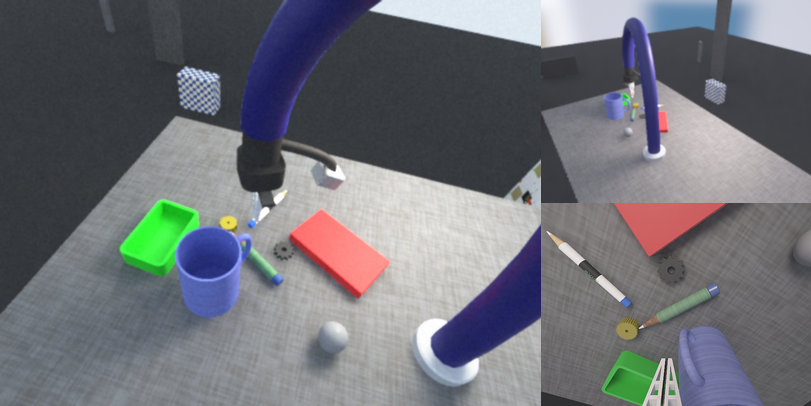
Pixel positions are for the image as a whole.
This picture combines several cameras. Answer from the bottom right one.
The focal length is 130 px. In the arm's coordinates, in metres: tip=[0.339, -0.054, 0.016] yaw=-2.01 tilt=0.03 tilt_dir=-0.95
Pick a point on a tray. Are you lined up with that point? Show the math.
Tray: pixel (631, 381)
Going straight down, the gripper lands at: (670, 313)
Error right in the picture: about -0.086 m
Error up in the picture: about -0.162 m
Picture right, in the arm's axes = (cos(yaw), sin(yaw)) = (cos(-2.01), sin(-2.01)) = (-0.425, -0.905)
Picture up, in the arm's axes = (-sin(yaw), cos(yaw)) = (0.905, -0.425)
Move = error right * picture right + error up * picture up = -0.086 * (-0.425, -0.905) + (-0.162) * (0.905, -0.425) = (-0.110, 0.147) m
New position = tip + move = (0.339, -0.054) + (-0.110, 0.147) = (0.229, 0.093) m
Length of the move = sqrt((-0.110)^2 + 0.147^2) = 0.184 m
Lined up (within 0.02 m)? 0.184 >= 0.02, so no
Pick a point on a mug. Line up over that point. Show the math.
Mug: pixel (713, 370)
Going straight down, the gripper lands at: (670, 313)
Error right in the picture: about 0.047 m
Error up in the picture: about -0.035 m
Picture right, in the arm's axes = (cos(yaw), sin(yaw)) = (cos(-2.01), sin(-2.01)) = (-0.425, -0.905)
Picture up, in the arm's axes = (-sin(yaw), cos(yaw)) = (0.905, -0.425)
Move = error right * picture right + error up * picture up = 0.047 * (-0.425, -0.905) + (-0.035) * (0.905, -0.425) = (-0.052, -0.028) m
New position = tip + move = (0.339, -0.054) + (-0.052, -0.028) = (0.287, -0.082) m
Length of the move = sqrt((-0.052)^2 + (-0.028)^2) = 0.059 m
Lined up already (within 0.02 m)? 0.059 >= 0.02, so no
